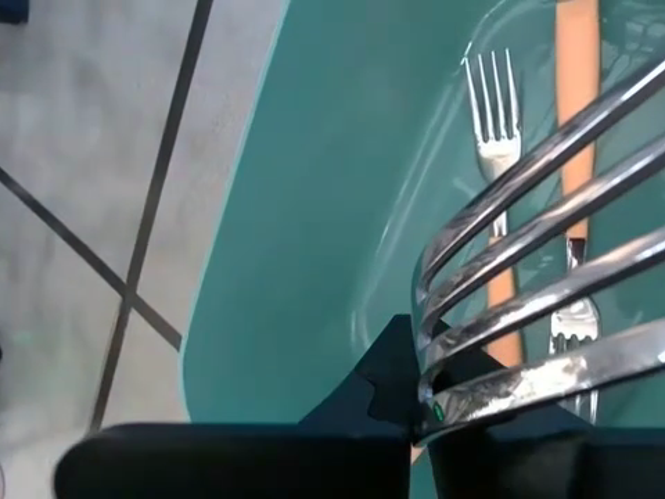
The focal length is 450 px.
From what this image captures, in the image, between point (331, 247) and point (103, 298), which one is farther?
point (103, 298)

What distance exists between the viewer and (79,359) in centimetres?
222.0

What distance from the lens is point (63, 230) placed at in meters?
2.211

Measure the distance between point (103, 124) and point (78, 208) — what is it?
422 millimetres

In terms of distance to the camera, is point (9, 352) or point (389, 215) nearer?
point (389, 215)

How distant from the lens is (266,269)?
0.216 meters

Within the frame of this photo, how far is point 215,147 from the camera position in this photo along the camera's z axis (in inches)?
62.83

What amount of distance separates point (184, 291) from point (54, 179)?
0.983 m

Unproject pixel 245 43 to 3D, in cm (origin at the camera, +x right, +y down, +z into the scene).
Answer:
(-27.7, -66.5, 147.9)

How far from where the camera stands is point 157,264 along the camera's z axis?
72.19 inches

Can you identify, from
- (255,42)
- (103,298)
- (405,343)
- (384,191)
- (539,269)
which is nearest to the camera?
(405,343)

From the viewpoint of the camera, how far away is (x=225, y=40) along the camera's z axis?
5.007 ft

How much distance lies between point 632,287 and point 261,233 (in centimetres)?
17.8

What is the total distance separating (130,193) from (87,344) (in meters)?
0.794

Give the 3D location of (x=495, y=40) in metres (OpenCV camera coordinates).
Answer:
(0.085, -0.109, 0.228)

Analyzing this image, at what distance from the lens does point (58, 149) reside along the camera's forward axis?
2.151 metres

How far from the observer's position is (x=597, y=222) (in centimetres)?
21.0

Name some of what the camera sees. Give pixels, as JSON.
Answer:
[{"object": "held fork", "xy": [588, 208]}]
